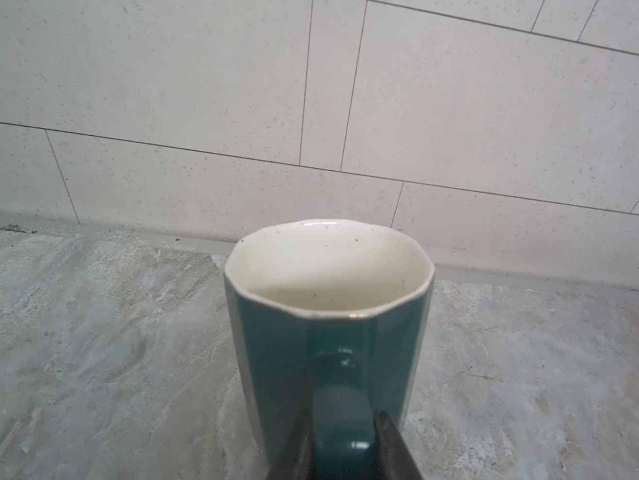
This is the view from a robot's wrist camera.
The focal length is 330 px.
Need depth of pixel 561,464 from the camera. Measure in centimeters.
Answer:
19.3 centimeters or so.
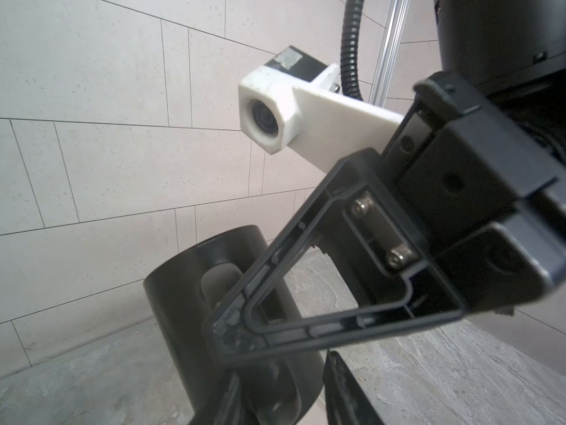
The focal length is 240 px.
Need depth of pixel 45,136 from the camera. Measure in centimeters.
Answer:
30.8 centimeters or so.
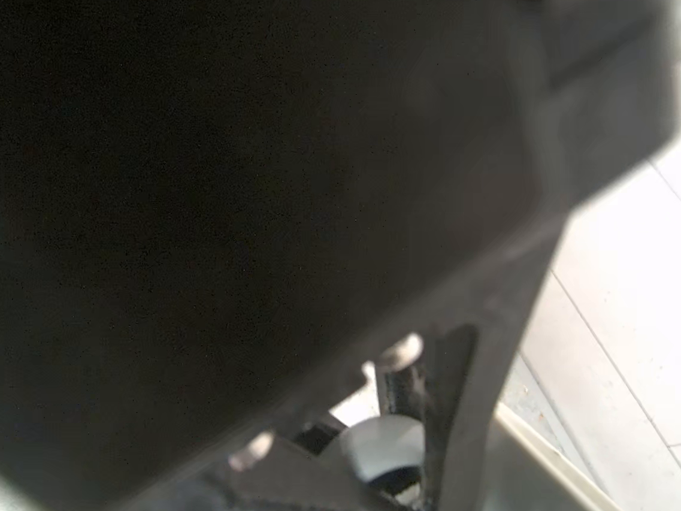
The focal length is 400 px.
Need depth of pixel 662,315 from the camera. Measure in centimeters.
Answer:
38.1 centimeters or so.
